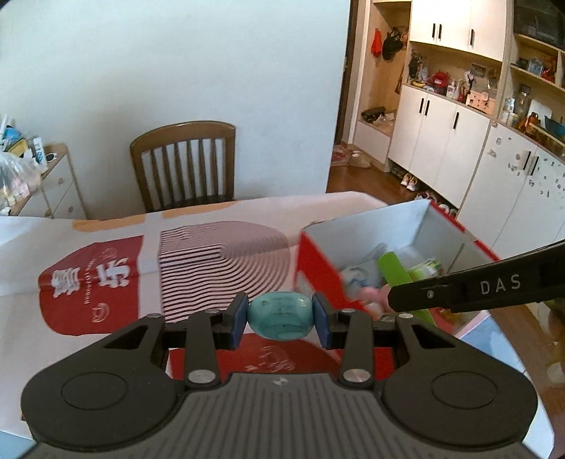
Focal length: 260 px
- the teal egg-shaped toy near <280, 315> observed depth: 5 in
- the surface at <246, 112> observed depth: 42 in
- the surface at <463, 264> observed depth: 15 in
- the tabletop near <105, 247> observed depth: 17 in
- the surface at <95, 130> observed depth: 34 in
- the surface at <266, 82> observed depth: 40 in
